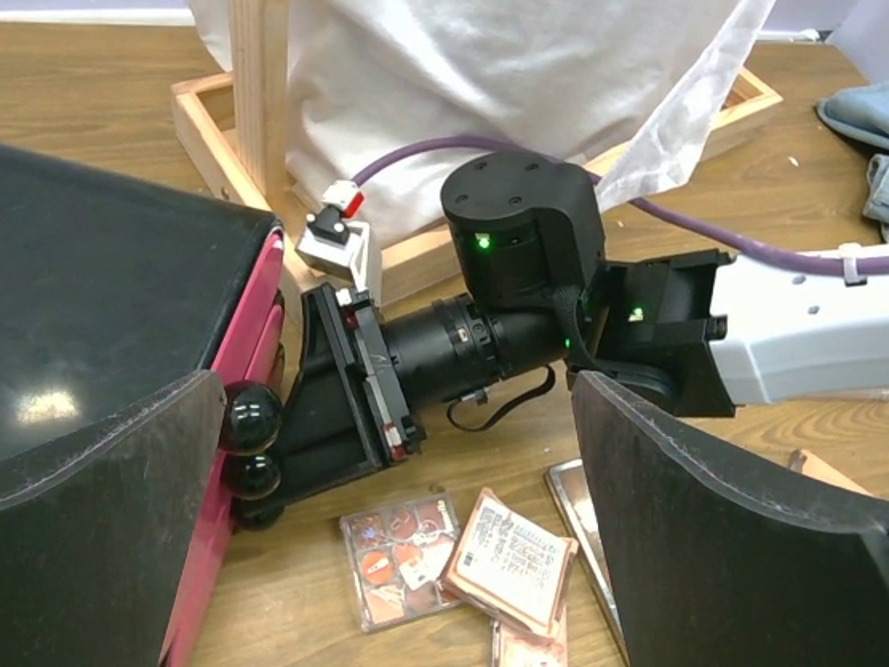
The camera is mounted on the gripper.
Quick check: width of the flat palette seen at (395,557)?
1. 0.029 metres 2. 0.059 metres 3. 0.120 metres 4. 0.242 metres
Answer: 2
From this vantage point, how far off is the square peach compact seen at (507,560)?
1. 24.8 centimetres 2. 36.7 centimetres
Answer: 2
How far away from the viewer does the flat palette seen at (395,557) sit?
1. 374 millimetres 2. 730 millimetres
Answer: 1
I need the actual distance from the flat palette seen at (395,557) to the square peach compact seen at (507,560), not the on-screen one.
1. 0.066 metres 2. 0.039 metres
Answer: 1
